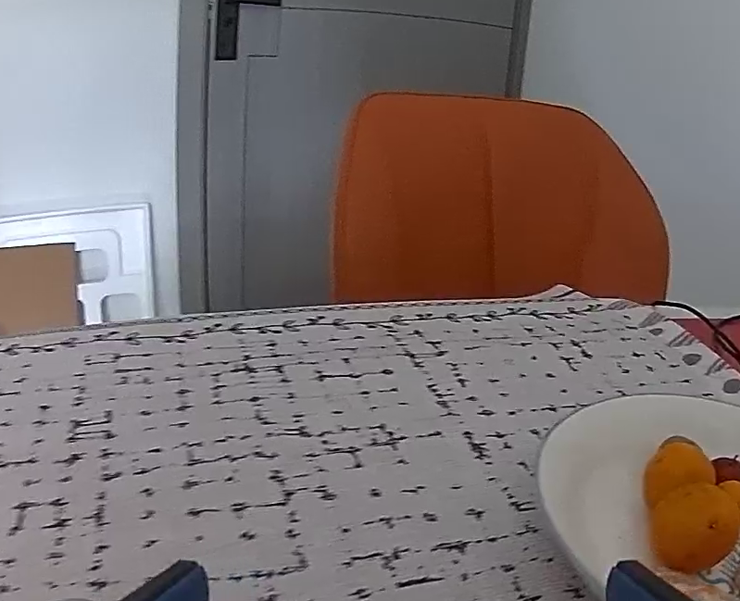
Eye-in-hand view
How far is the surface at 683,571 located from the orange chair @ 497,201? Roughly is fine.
65 cm
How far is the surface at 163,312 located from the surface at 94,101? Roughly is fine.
57 cm
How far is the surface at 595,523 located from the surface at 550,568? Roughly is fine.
3 cm
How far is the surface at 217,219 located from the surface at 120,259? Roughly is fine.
26 cm
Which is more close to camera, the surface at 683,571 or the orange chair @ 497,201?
the surface at 683,571
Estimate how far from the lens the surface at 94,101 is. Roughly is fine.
151 cm
